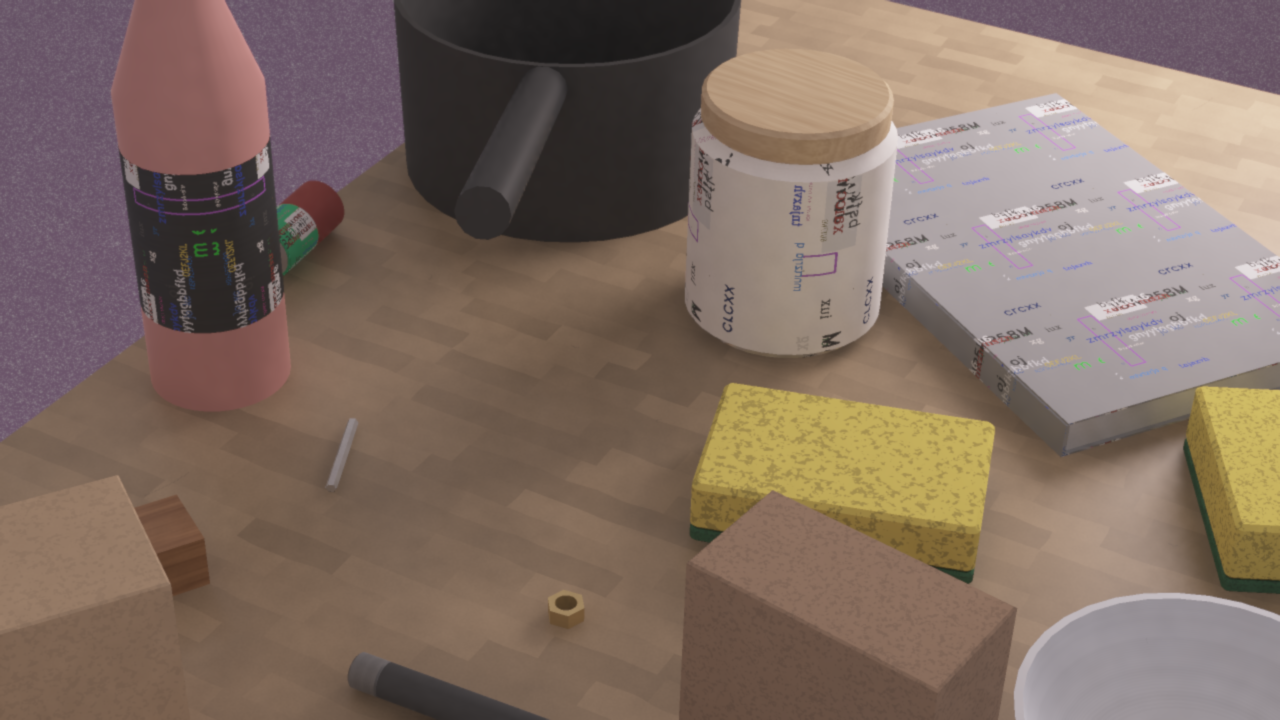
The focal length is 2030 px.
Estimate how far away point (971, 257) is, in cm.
94.2
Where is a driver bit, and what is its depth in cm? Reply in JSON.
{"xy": [341, 455], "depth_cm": 83.0}
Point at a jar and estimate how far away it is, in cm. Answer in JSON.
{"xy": [789, 202], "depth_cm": 84.9}
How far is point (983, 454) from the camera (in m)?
0.80
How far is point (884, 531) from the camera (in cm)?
77.2
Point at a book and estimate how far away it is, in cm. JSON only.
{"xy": [1075, 273], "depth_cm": 93.3}
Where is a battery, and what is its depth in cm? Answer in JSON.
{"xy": [307, 220], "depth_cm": 94.7}
